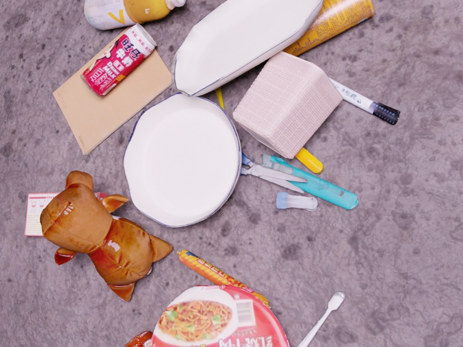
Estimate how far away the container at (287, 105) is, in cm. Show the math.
Edge pixels: (317, 65), (255, 138)
Real size parallel to the image plane ≈ 13.1 cm
Apparent size = √((317 - 255)² + (138 - 65)²) = 96 px
Focal length ≈ 480 px
Distance = focal length × real size / apparent size = 480 × 13.1 / 96 = 65.5 cm
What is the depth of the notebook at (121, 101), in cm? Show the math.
Edge pixels: (68, 124), (156, 50)
Real size parallel to the image plane ≈ 20.5 cm
Apparent size = √((156 - 68)² + (124 - 50)²) = 115 px
Distance = focal length × real size / apparent size = 480 × 20.5 / 115 = 85.6 cm
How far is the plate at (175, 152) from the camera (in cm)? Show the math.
Edge pixels: (182, 93), (182, 227)
Real size parallel to the image plane ≈ 20.5 cm
Apparent size = 227 - 93 = 134 px
Distance = focal length × real size / apparent size = 480 × 20.5 / 134 = 73.4 cm
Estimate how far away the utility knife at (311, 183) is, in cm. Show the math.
Edge pixels: (262, 159), (356, 205)
Real size parallel to the image plane ≈ 14.9 cm
Apparent size = √((356 - 262)² + (205 - 159)²) = 105 px
Distance = focal length × real size / apparent size = 480 × 14.9 / 105 = 68.1 cm
